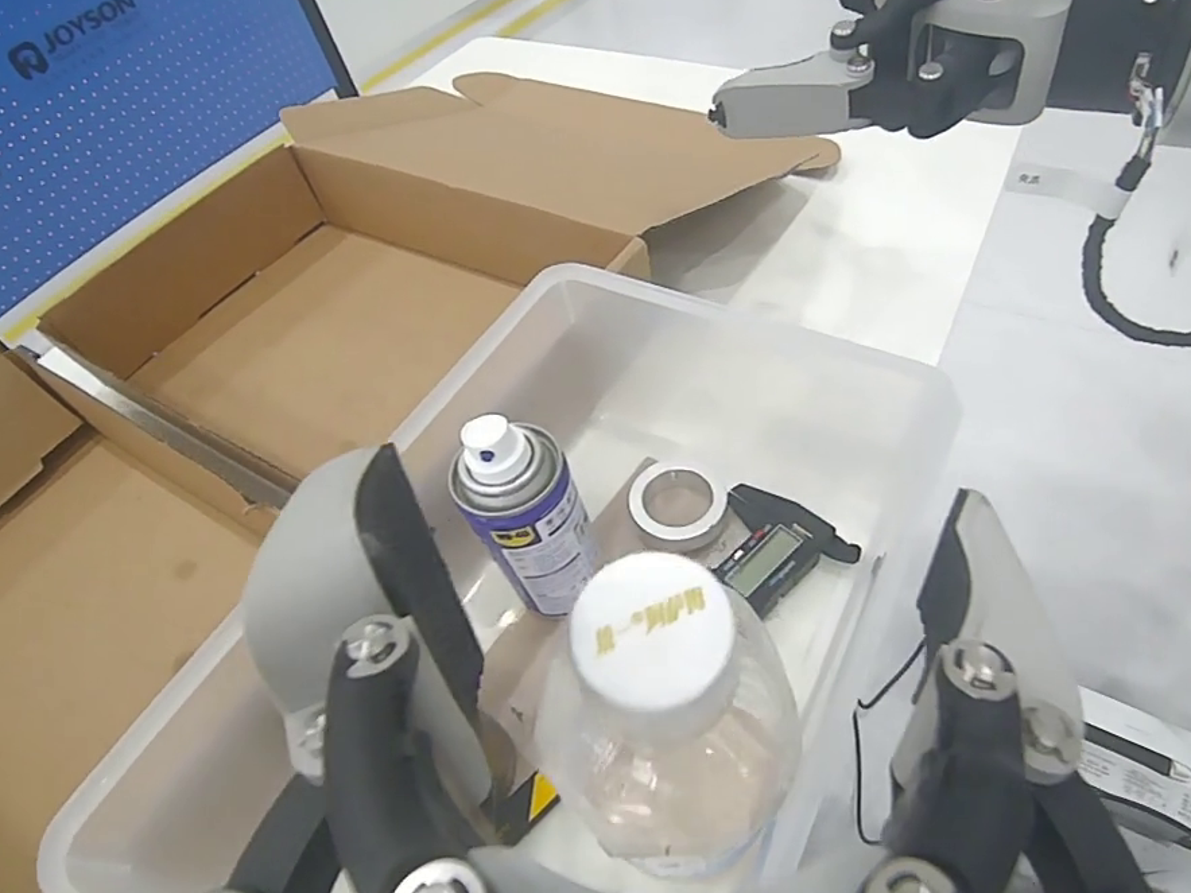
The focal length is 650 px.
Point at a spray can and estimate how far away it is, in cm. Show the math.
Position in the image: (512, 488)
Endpoints: (483, 541), (571, 480)
Span in pixels = √((571 - 483)² + (541 - 480)²) = 107 px
Actual span ≈ 4.0 cm
Depth = focal length × actual span / span in pixels = 650 × 4.0 / 107 = 24.3 cm
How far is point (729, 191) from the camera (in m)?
0.374
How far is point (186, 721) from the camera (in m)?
0.199
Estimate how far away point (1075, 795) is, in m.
0.080
